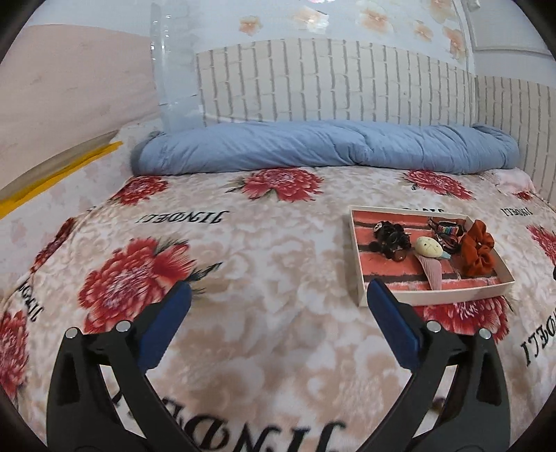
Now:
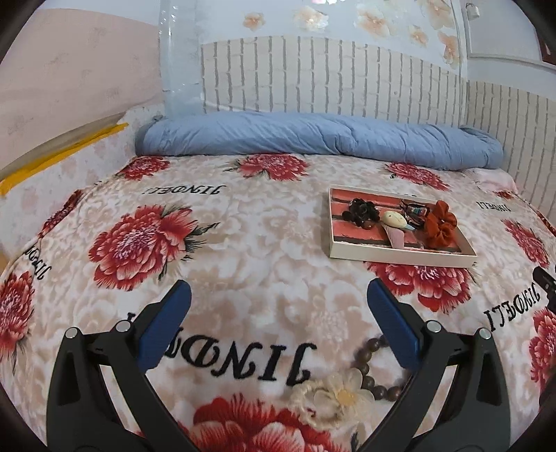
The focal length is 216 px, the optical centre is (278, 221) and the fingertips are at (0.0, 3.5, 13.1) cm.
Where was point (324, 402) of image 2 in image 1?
out of view
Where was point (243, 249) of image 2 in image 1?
[251, 300]
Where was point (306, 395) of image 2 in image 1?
out of view
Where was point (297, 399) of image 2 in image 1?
out of view
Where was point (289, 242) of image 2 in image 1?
[309, 289]
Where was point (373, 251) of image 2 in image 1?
[415, 297]
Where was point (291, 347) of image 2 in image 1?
[315, 428]
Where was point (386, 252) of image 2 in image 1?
[426, 295]
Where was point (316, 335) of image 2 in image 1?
[346, 410]
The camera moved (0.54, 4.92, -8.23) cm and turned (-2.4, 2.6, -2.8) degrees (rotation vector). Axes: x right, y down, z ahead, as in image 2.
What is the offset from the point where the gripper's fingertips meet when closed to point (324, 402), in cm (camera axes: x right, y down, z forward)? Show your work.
In image 1: out of view, so can't triangulate
Depth by eye ≈ 14.8 cm
Right of the camera ≈ 4.4 cm
Down from the camera ≈ 17.3 cm
Offset = (right, down, depth) − fingertips = (4.4, 17.3, 14.8) − (0.0, 3.5, 13.1) = (4.4, 13.8, 1.7) cm
Would the fingertips close on that exact spot? no
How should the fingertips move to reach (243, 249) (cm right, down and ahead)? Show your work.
In image 1: (251, 300)
Lens distortion: too large to triangulate
Depth by eye ≈ 37.4 cm
Right of the camera = (x − centre x) × depth / focal length = (243 − 278) × 37.4 / 216 = -6.1 cm
Down from the camera = (y − centre y) × depth / focal length = (249 − 221) × 37.4 / 216 = 4.8 cm
Offset = (right, down, depth) − fingertips = (-6.1, 4.8, 37.4) − (0.0, 3.5, 13.1) = (-6.1, 1.3, 24.3) cm
Would the fingertips close on that exact spot? no
